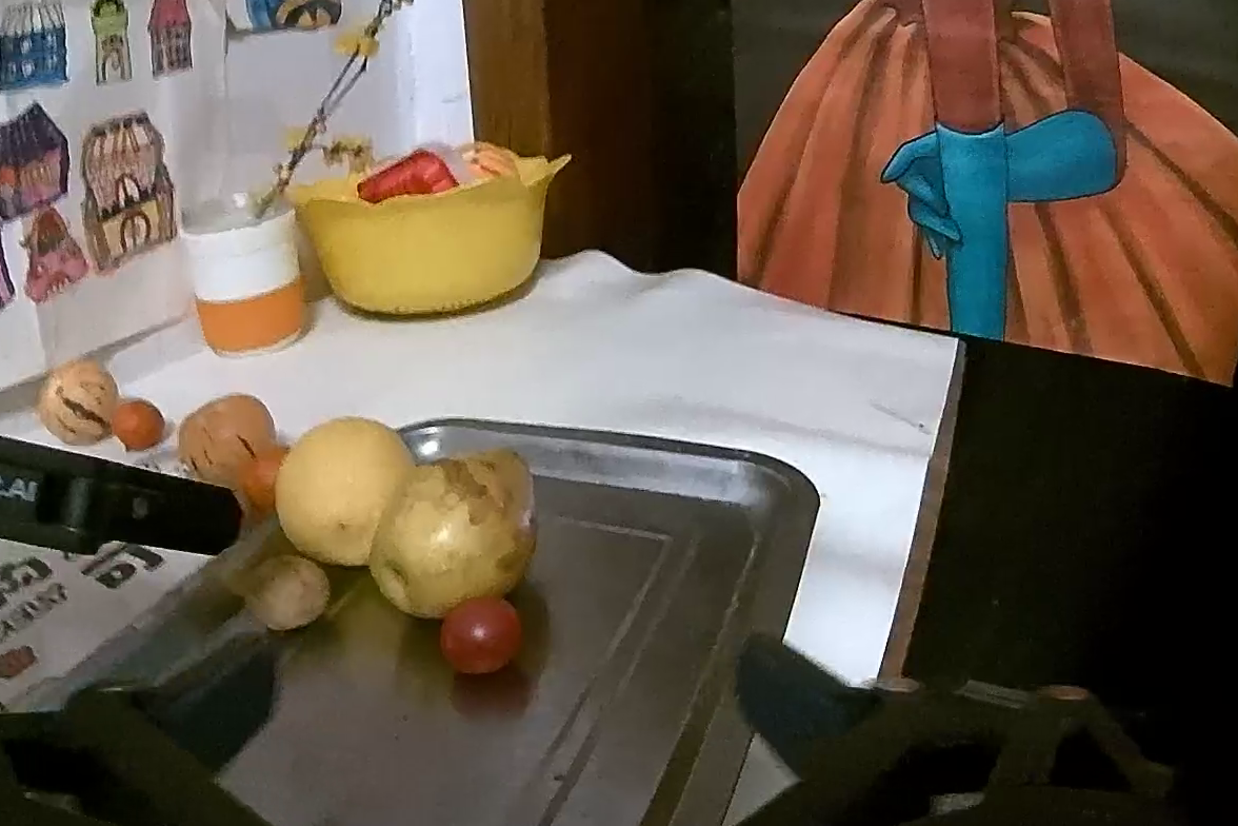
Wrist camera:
- Let's figure out how wide the cherry tomato is.
- 0.025 metres
- The small brown fruit at <288, 591> is how far from the camera?
- 0.255 metres
- How far off is the blemished yellow pear at <459, 538> from the round yellow fruit at <343, 504>?
- 0.053 metres
- The metal tray or the cherry tomato, farther from camera?
- the metal tray
- How far away does the blemished yellow pear sit from the point where this was shot?
- 0.239 metres
